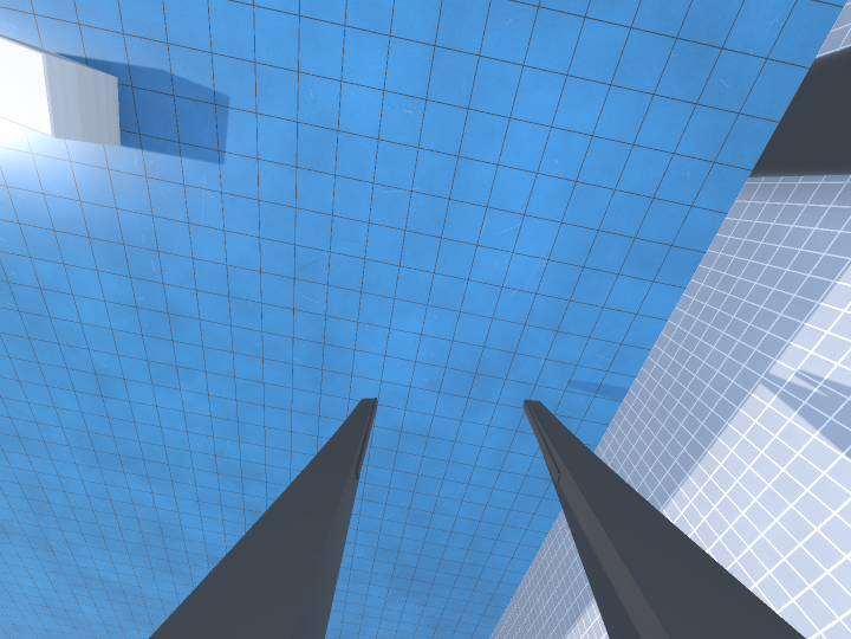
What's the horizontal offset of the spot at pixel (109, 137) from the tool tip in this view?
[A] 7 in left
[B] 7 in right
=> A
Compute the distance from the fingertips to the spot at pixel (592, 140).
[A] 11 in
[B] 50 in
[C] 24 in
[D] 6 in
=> D
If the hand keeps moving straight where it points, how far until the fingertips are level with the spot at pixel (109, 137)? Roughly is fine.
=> 2 in
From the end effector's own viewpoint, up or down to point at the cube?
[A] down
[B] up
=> B
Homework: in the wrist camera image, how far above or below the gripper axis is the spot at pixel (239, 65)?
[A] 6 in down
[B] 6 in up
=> B
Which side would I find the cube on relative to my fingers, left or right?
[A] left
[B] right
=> A
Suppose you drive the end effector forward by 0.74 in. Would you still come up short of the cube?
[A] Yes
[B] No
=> A
